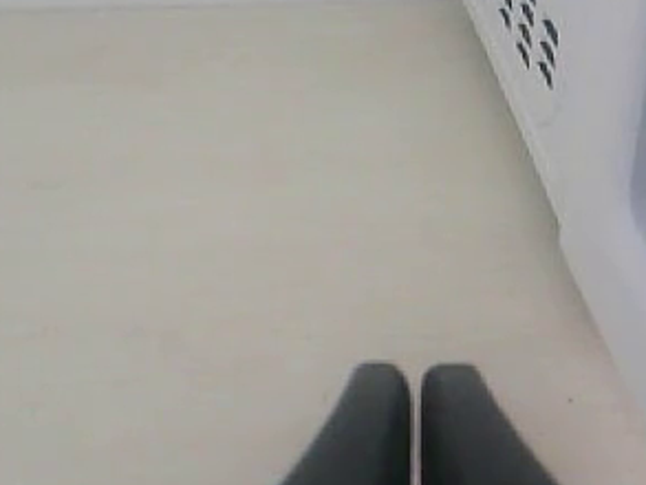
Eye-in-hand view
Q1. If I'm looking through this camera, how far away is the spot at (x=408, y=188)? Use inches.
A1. 19.8 inches.

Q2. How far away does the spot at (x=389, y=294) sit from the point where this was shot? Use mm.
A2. 440 millimetres.

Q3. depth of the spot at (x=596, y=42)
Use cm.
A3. 38.0 centimetres.

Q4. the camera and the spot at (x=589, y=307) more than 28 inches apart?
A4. No.

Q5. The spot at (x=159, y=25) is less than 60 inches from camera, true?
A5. Yes.

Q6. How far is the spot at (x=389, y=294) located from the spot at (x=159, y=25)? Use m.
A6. 0.292 metres.

